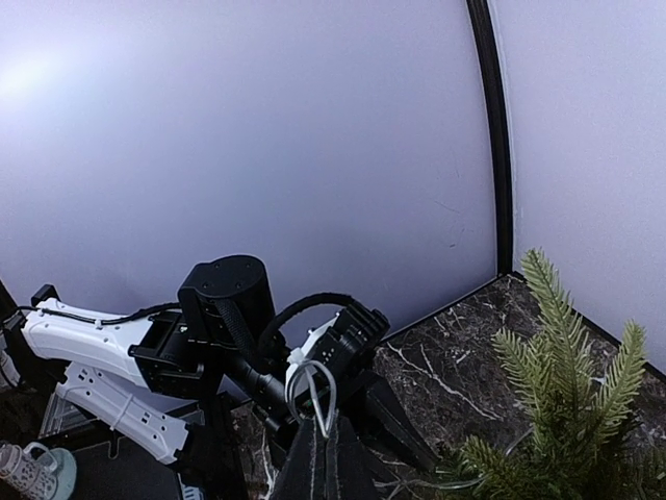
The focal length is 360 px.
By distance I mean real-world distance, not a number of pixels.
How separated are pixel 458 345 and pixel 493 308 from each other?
0.128 meters

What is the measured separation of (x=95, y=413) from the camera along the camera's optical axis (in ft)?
1.248

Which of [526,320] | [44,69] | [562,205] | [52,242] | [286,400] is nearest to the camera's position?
[286,400]

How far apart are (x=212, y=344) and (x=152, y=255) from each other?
331 mm

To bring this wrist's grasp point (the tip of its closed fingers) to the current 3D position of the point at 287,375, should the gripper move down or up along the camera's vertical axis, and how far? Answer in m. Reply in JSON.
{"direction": "down", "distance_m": 0.038}

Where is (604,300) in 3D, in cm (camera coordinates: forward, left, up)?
(54.6, -55.1, -9.8)

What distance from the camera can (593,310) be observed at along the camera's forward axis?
0.581 m

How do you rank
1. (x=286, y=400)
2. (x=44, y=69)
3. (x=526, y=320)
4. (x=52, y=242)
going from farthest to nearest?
(x=526, y=320) → (x=52, y=242) → (x=44, y=69) → (x=286, y=400)

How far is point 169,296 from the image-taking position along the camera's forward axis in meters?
0.580

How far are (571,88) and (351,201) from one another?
0.446 m

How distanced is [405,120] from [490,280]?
0.486 metres

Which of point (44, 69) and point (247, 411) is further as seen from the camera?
point (247, 411)

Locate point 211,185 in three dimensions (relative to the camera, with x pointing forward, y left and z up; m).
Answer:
(0.536, 0.175, 0.102)

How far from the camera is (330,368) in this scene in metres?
0.193

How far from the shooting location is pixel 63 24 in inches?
13.83

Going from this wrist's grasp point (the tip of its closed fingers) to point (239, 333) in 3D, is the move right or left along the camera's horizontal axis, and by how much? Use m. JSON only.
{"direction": "left", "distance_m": 0.061}

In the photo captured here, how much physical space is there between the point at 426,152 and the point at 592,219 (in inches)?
13.56

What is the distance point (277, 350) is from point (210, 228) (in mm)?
345

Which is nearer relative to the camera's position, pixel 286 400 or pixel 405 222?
pixel 286 400

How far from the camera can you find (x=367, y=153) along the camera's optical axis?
1.977 feet

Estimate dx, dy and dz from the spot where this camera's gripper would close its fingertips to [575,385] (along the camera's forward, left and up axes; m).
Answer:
(0.047, -0.128, -0.017)

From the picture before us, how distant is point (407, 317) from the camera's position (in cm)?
78.8

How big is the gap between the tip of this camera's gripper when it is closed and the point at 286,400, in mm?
150

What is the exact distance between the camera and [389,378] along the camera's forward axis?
2.075ft

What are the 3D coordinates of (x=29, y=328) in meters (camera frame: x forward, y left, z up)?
(0.302, 0.332, -0.088)

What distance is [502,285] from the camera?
0.749m

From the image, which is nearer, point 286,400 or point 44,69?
point 286,400
